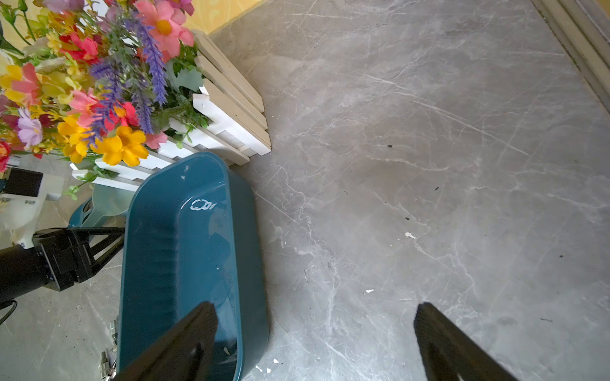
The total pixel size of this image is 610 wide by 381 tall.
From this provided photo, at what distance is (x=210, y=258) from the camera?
0.977 ft

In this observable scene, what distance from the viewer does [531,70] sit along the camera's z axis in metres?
0.217

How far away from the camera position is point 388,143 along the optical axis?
25.2cm

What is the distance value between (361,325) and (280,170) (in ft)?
0.643

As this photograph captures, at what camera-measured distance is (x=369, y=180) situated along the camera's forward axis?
0.250 meters

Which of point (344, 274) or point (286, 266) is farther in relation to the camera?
point (286, 266)

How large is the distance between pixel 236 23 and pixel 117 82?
356mm

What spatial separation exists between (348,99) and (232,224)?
0.674 ft

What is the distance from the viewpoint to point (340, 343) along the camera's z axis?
0.222 meters

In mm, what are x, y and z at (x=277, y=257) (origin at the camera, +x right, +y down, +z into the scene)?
(-43, 78, 268)

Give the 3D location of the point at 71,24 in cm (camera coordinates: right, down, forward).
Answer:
(-19.9, -12.9, 17.8)

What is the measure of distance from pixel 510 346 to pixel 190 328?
24.2 cm

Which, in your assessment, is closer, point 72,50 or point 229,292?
point 72,50

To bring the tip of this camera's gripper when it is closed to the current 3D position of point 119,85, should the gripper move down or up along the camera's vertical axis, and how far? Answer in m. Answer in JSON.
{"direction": "up", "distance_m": 0.115}

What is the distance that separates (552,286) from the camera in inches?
6.95

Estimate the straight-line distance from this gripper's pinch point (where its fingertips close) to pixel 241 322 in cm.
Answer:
13.2

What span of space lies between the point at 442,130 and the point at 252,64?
310 mm

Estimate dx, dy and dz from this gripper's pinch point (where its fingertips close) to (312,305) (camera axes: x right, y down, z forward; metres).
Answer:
(0.000, 0.069, 0.145)

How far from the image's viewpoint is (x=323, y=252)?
25.0 cm

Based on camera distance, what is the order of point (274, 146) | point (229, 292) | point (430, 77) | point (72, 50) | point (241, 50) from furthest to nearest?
1. point (241, 50)
2. point (274, 146)
3. point (229, 292)
4. point (430, 77)
5. point (72, 50)

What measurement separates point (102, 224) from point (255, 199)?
29.5 cm

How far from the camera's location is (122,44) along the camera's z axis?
13.5cm

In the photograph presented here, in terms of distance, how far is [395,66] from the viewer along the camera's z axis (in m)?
0.271

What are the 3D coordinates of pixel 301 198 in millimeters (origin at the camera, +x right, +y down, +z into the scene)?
(-12, 9, 275)

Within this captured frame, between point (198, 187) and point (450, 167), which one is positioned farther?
point (198, 187)

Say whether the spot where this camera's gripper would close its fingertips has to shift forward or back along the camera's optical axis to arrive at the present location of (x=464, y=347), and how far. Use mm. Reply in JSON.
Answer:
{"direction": "back", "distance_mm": 27}

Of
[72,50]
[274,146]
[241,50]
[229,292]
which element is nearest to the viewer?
[72,50]
